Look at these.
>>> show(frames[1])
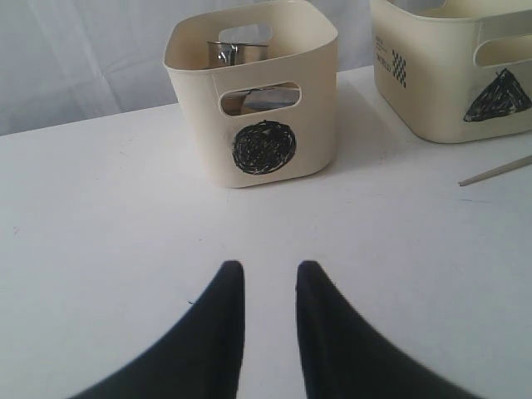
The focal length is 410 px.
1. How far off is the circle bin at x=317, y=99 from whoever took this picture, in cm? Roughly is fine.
Around 44 cm.
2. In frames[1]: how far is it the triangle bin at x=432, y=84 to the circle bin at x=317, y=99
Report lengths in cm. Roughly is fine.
Around 14 cm.
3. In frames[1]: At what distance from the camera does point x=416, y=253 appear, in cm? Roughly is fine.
37 cm or so.
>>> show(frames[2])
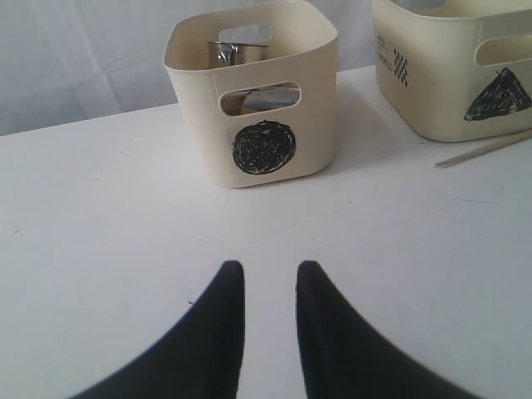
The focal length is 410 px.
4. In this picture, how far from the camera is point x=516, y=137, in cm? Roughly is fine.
About 48 cm from the camera.
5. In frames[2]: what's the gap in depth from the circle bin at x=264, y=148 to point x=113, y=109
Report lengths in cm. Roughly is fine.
Something like 33 cm.
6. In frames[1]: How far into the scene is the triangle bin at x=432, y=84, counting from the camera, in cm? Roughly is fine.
Around 47 cm.
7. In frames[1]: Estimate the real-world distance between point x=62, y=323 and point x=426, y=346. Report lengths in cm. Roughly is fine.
30 cm
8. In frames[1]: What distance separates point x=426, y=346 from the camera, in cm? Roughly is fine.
It's 29 cm away.
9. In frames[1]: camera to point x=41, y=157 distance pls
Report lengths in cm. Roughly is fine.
Approximately 64 cm.
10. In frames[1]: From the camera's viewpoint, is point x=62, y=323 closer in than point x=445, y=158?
yes
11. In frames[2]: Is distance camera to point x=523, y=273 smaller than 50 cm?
yes
